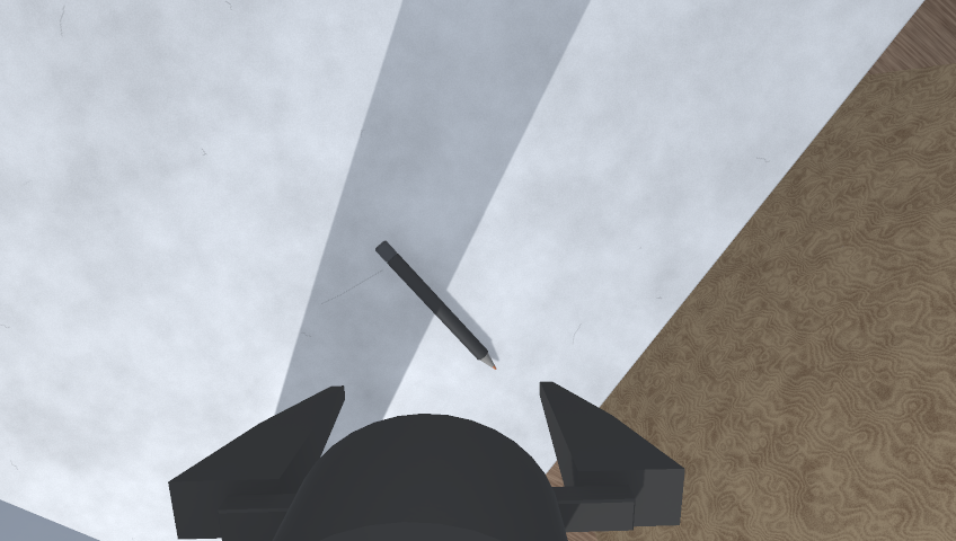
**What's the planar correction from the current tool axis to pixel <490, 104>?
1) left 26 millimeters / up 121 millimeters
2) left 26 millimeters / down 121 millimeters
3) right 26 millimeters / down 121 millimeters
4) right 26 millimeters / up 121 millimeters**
4)

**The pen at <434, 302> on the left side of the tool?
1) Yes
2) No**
1)

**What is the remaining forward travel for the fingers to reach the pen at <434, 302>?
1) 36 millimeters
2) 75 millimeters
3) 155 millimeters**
3)

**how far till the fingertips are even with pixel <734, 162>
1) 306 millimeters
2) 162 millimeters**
2)

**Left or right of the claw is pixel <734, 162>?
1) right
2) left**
1)

